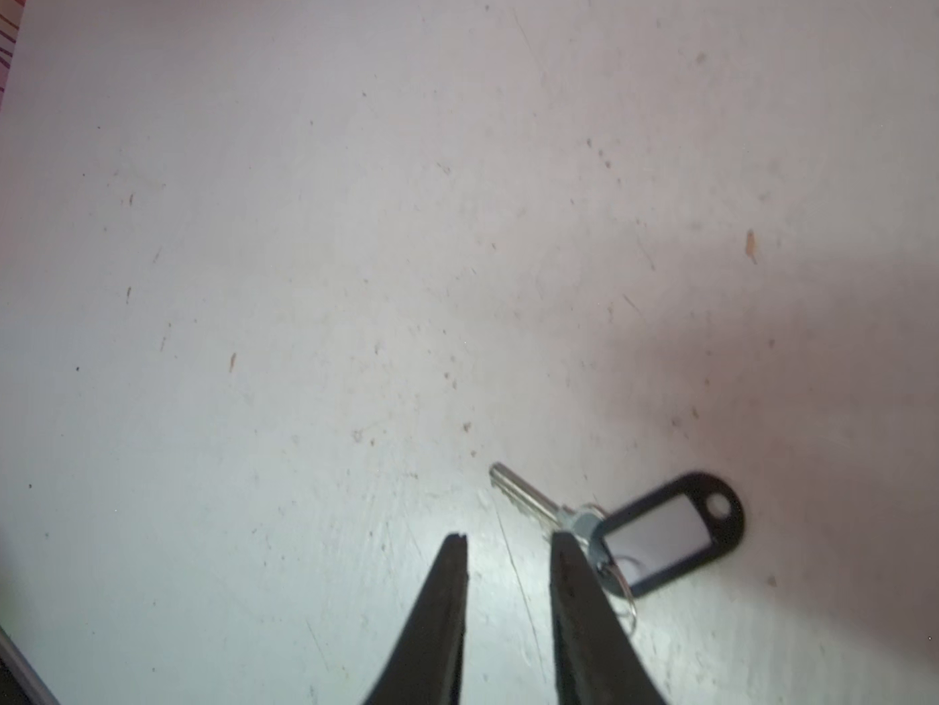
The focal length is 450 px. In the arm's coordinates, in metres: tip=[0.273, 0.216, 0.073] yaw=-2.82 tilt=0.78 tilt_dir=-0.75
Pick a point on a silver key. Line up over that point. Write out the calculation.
Silver key: pixel (530, 505)
Going straight down, the gripper lands at: (587, 502)
Error right in the image ~ -0.021 m
Error up in the image ~ -0.003 m
Image right, in the arm's axes = (cos(yaw), sin(yaw)) = (cos(-2.82), sin(-2.82)) = (-0.949, -0.316)
Image up, in the arm's axes = (-sin(yaw), cos(yaw)) = (0.316, -0.949)
Move = error right * image right + error up * image up = -0.021 * (-0.949, -0.316) + (-0.003) * (0.316, -0.949) = (0.019, 0.009) m
New position = tip + move = (0.273, 0.216) + (0.019, 0.009) = (0.292, 0.225) m
Length of the move = sqrt(0.019**2 + 0.009**2) = 0.021 m
Already lined up (within 0.02 m)? 0.021 >= 0.02, so no
